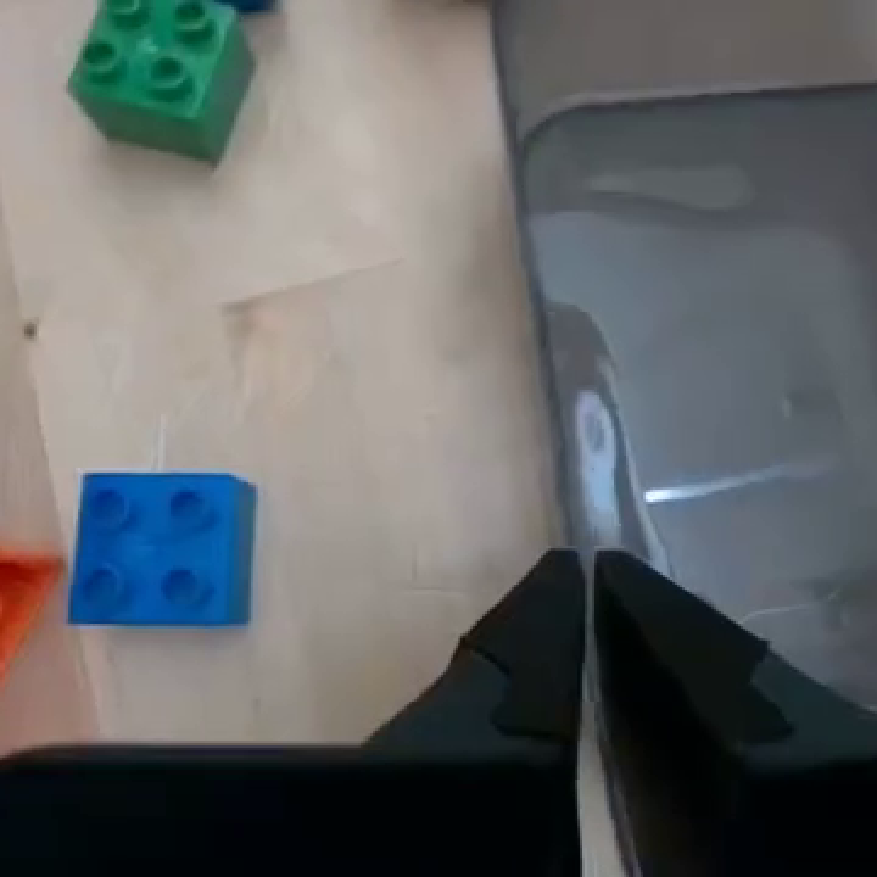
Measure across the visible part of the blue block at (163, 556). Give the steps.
Actual span ≈ 3.2 cm
Edges: (163, 473), (163, 627)
Span in the image = 627 − 473 = 154 px
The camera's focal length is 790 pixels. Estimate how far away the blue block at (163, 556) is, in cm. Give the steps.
Distance = focal length × actual span / span in the image = 790 × 3.2 / 154 = 16.4 cm
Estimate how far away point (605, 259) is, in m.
0.20
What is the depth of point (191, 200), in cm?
19.9
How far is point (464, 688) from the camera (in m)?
0.07
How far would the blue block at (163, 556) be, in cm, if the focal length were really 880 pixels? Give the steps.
Distance = focal length × actual span / span in the image = 880 × 3.2 / 154 = 18.3 cm
